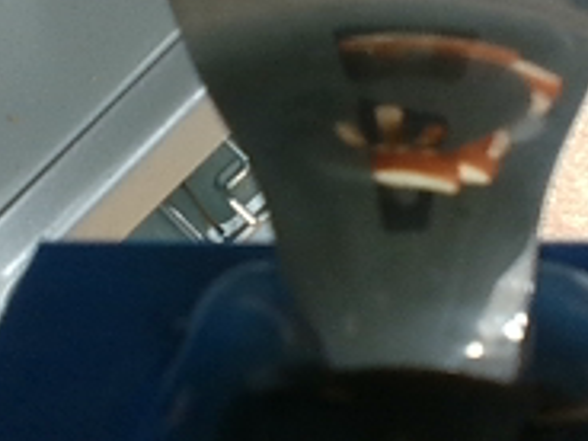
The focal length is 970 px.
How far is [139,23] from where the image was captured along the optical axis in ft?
0.507

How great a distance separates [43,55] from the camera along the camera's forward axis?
155mm

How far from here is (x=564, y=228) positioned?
15.91 inches

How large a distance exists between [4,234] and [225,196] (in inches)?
4.85

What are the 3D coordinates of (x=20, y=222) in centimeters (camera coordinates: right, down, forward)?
(-4.4, 0.0, 16.0)

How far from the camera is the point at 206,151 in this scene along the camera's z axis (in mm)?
177

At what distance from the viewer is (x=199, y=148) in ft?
0.570

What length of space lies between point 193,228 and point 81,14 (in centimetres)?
12.9

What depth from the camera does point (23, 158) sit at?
6.20 inches

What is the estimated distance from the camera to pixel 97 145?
0.158 m

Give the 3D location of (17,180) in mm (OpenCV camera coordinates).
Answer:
(-45, -6, 158)

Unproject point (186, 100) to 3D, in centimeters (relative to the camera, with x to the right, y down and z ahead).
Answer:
(-1.7, -2.0, 15.8)

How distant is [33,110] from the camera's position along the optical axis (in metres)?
0.156

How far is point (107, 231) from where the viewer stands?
17.2cm
